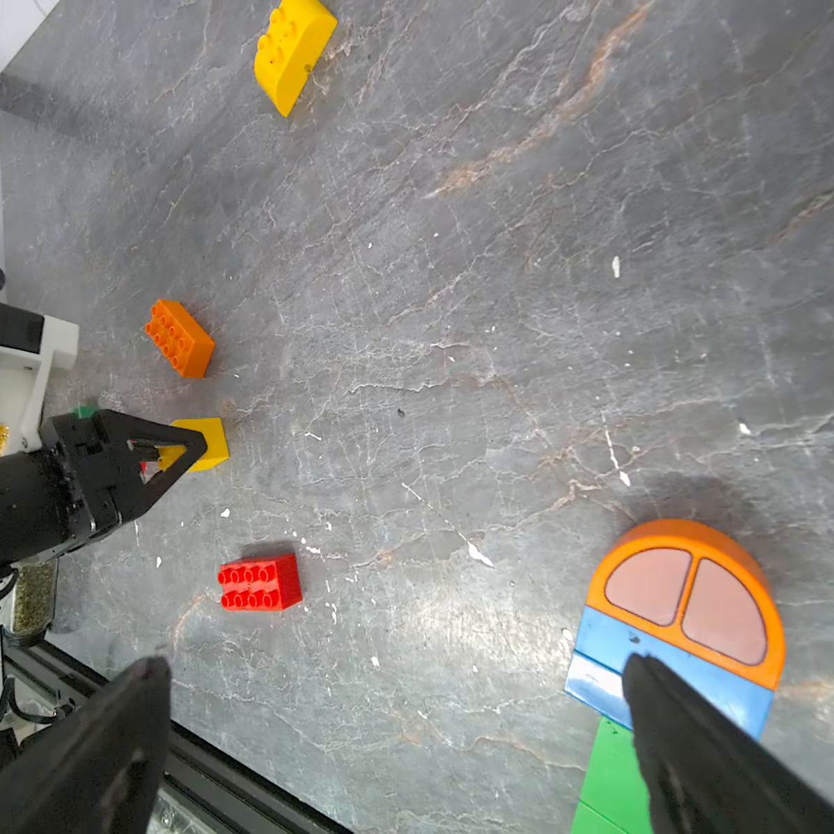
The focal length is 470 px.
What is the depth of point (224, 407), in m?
0.37
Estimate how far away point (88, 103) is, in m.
0.49
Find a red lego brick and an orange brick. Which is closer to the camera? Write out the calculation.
Red lego brick: at (261, 583), depth ≈ 32.9 cm
Orange brick: at (187, 345), depth ≈ 36.6 cm
Compare the depths: 32.9 < 36.6
Closer: red lego brick
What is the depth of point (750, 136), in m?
0.18
